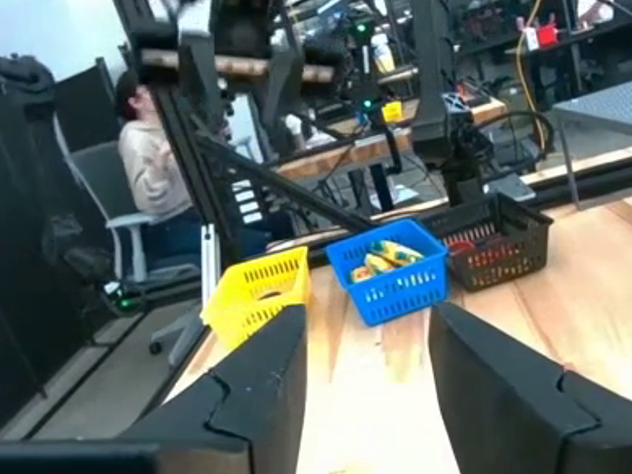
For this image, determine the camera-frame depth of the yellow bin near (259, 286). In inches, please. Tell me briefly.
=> Roughly 27.9in from the viewpoint.
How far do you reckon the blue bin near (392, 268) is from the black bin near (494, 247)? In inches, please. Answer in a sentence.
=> I get 4.3in.
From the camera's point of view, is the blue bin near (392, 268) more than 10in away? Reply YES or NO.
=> YES
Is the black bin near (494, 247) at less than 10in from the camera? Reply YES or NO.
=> NO
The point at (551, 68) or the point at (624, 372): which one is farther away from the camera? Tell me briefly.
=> the point at (551, 68)
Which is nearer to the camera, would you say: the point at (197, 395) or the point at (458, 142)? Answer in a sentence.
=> The point at (197, 395) is closer.
